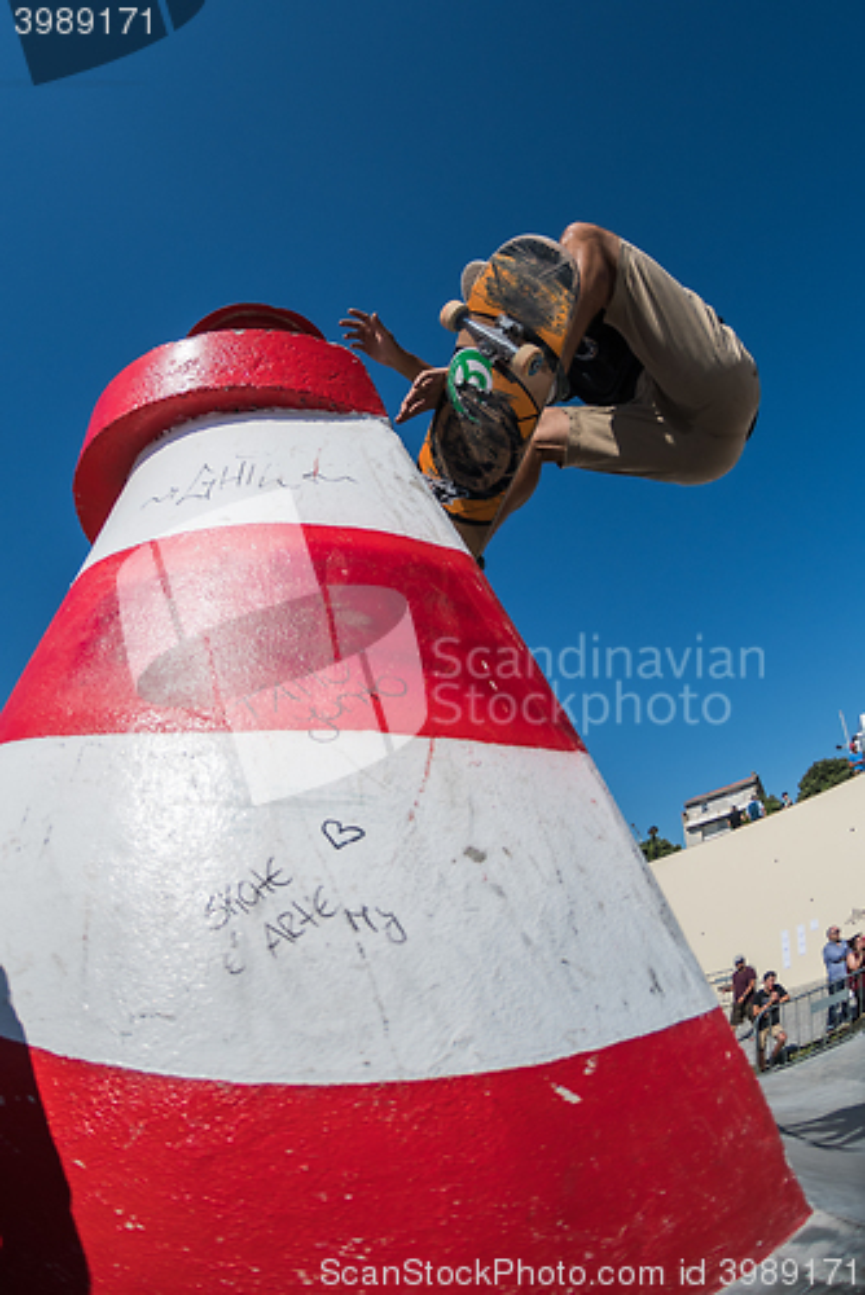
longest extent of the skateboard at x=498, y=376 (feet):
2.4
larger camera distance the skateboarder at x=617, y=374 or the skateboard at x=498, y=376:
skateboarder
